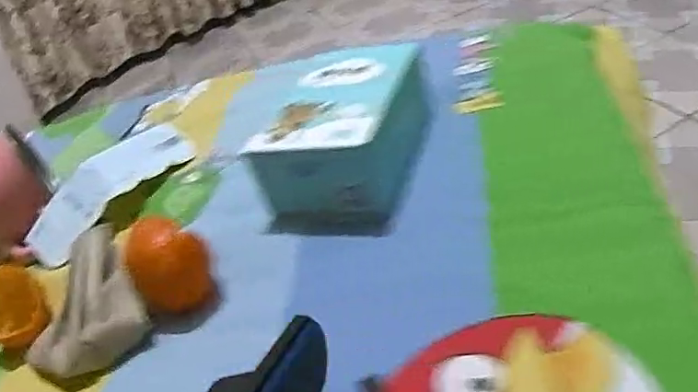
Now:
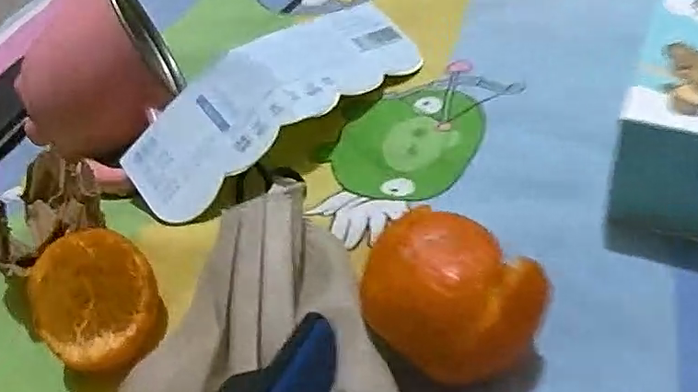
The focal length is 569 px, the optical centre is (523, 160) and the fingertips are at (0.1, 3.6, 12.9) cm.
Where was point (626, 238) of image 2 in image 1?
[286, 225]
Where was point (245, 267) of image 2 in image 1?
[78, 271]
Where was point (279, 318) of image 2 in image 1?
[93, 294]
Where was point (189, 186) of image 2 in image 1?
[62, 244]
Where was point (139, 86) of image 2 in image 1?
[34, 195]
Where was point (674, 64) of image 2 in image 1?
[285, 116]
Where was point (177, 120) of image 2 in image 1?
[53, 209]
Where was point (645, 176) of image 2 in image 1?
[276, 183]
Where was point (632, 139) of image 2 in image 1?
[257, 163]
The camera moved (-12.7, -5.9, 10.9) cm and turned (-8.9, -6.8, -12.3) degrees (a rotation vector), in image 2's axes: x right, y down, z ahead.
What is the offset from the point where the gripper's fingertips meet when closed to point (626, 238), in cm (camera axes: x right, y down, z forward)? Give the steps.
In image 1: (286, 225)
Lens distortion: too large to triangulate
Depth by eye ≈ 18.1 cm
Right of the camera = (x - centre x) * depth / focal length = (626 - 523) * 18.1 / 569 = 3.3 cm
Down from the camera = (y - centre y) * depth / focal length = (238 - 160) * 18.1 / 569 = 2.5 cm
Offset = (right, down, depth) - fingertips = (3.3, 2.5, 18.1) - (0.1, 3.6, 12.9) = (3.2, -1.1, 5.2) cm
Between the fingers? no
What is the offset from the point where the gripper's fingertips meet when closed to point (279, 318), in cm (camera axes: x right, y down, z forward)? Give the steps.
In image 1: (93, 294)
Lens distortion: significant, but it mostly cancels in the depth
Without the rotation = (93, 294) rotated by (8.9, 6.8, 12.3) degrees = (187, 118)
Disparity in y = 118 - 318 = -200 px
Pixels from centre = 118 - 160 = -42 px
Depth = (focal length * move down - pixels from centre * move ahead) / disparity = (569 * (-5.9) - (-42) * 10.9) / (-200) = (-3357.1 - (-457.8)) / (-200) = -2899.3 / (-200) = 14.5 cm
Right of the camera ≈ -6.9 cm
Down from the camera ≈ 4.5 cm
Offset = (right, down, depth) - fingertips = (-6.9, 4.5, 14.5) - (0.1, 3.6, 12.9) = (-7.0, 0.9, 1.6) cm
Between the fingers? no
